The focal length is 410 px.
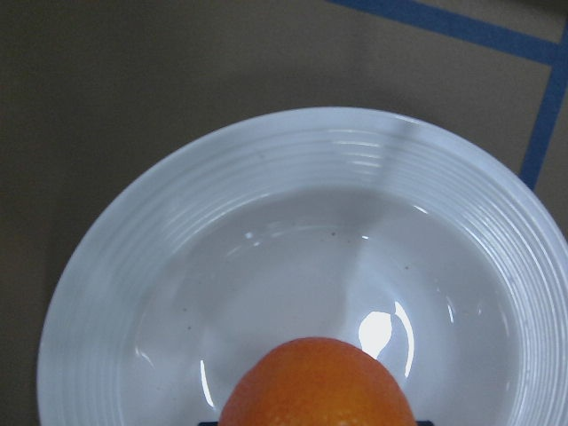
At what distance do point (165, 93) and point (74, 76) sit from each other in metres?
0.038

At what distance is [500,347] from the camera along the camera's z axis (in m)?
0.181

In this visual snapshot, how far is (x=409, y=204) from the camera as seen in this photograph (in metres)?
0.175

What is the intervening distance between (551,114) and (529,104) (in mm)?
13

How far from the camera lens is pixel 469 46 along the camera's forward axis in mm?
194

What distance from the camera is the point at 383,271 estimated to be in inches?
7.41

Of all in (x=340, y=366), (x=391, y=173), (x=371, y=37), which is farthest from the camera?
(x=371, y=37)

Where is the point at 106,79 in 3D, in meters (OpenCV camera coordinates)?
(-0.077, -0.059, 0.178)

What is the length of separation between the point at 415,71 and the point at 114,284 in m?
0.161

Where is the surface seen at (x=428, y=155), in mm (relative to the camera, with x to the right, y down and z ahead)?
(57, -24, 165)

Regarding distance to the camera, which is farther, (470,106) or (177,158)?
(470,106)

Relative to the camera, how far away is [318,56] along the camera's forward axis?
0.187 m

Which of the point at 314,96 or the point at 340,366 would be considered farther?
the point at 314,96

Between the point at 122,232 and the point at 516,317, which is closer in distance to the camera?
the point at 122,232

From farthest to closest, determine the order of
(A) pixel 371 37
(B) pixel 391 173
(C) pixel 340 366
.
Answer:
(A) pixel 371 37 > (B) pixel 391 173 > (C) pixel 340 366

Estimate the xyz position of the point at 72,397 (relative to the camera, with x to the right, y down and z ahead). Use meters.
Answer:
(-0.081, 0.070, 0.157)

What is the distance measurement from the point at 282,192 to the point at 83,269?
8.1cm

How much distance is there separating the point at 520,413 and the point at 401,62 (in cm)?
16.4

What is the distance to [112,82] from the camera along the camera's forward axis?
0.178m

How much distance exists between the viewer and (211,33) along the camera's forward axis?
18.1 cm

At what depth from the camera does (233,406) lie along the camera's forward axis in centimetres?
14.6

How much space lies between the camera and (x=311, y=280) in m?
0.187

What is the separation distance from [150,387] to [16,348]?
0.066 m
